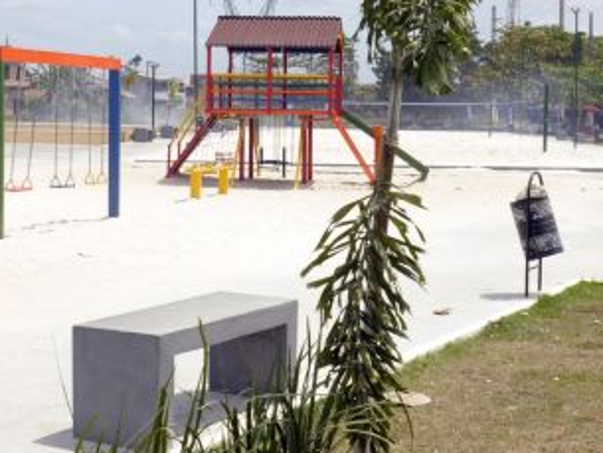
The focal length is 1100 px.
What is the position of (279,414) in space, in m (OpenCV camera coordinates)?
(-0.11, 0.95, 5.73)

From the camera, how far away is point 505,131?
239 feet

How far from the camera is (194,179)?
2437 centimetres

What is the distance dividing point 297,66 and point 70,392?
26.6m

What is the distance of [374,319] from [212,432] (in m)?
2.31

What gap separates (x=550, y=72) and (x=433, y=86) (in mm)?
76686

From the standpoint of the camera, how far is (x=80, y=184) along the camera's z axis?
90.9 ft

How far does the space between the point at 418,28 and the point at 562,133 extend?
67785mm

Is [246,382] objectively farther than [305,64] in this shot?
No

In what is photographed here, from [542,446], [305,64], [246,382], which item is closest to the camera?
[542,446]

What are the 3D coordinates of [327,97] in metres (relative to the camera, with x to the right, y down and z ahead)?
(0.70, -3.50, 29.65)

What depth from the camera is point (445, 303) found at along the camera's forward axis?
11.5 meters

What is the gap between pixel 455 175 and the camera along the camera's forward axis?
31965 millimetres

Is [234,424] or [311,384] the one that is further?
[311,384]

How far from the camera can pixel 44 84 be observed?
219 ft

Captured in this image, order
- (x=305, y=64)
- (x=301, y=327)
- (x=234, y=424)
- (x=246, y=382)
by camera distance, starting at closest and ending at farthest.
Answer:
(x=234, y=424) → (x=246, y=382) → (x=301, y=327) → (x=305, y=64)

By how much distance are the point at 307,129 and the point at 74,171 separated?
25.9 feet

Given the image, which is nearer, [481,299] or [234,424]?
[234,424]

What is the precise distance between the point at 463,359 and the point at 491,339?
2.82ft

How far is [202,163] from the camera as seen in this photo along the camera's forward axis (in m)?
33.8

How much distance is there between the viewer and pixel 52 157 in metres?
40.3

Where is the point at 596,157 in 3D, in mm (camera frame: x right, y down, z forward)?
(11933, -2815, 44195)

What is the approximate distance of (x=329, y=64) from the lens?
30157 millimetres
